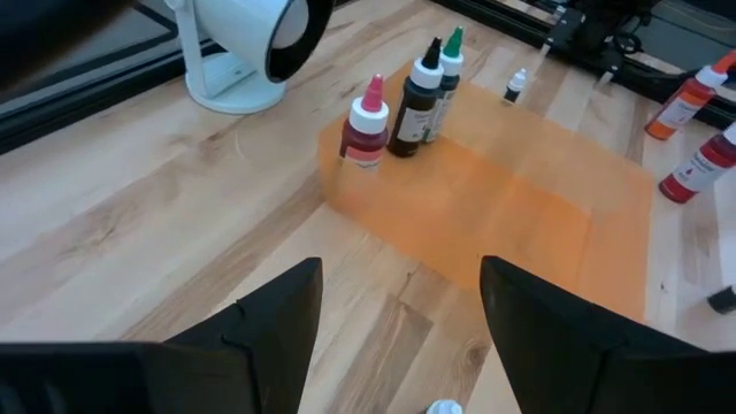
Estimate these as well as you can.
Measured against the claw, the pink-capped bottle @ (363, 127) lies left.
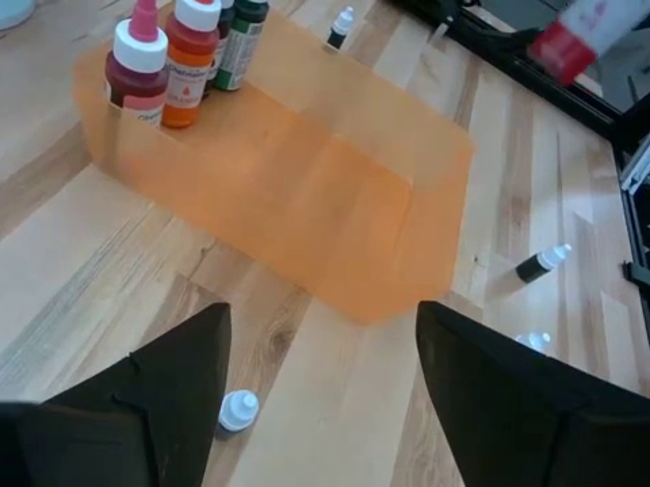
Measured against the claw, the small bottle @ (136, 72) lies left.
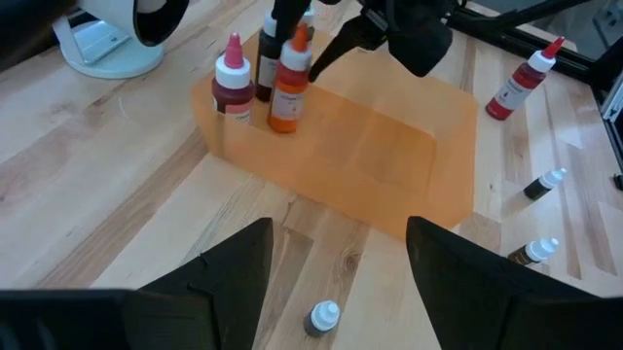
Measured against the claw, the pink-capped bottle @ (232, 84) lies left.
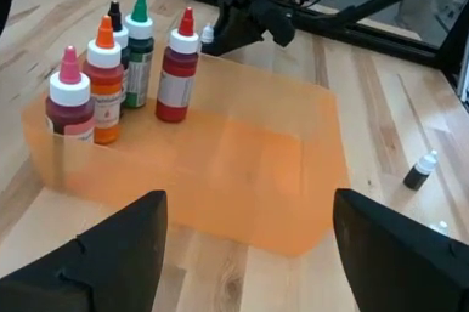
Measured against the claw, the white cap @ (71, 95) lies left.
